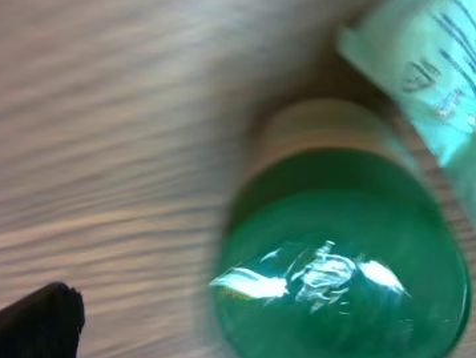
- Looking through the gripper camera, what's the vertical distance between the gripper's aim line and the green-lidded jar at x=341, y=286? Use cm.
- Shift 0.3 centimeters up to line up.
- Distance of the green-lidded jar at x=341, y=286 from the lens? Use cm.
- Close to 9.7 centimeters.
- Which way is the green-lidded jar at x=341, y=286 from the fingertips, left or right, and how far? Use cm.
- 0.9 centimeters right or so.
